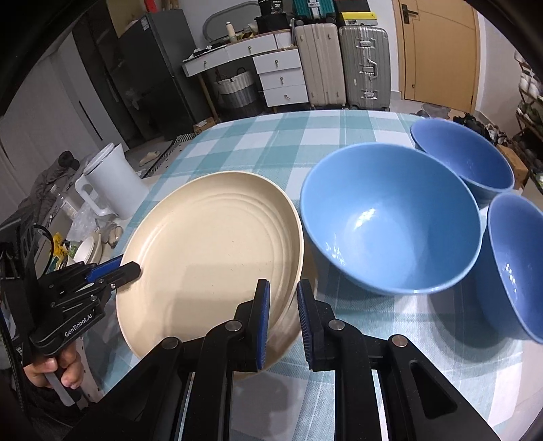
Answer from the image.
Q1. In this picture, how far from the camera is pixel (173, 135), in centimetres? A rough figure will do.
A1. 212

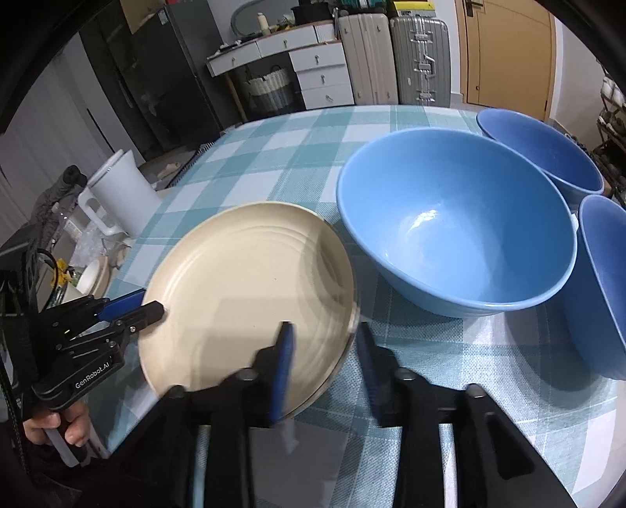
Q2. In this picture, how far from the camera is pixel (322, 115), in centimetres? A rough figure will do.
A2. 45

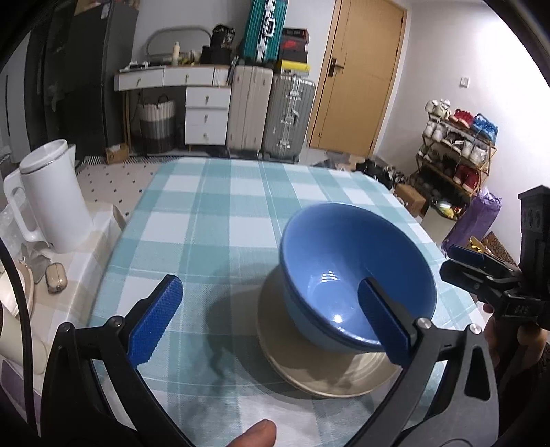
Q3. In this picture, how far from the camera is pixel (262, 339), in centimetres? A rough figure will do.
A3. 20

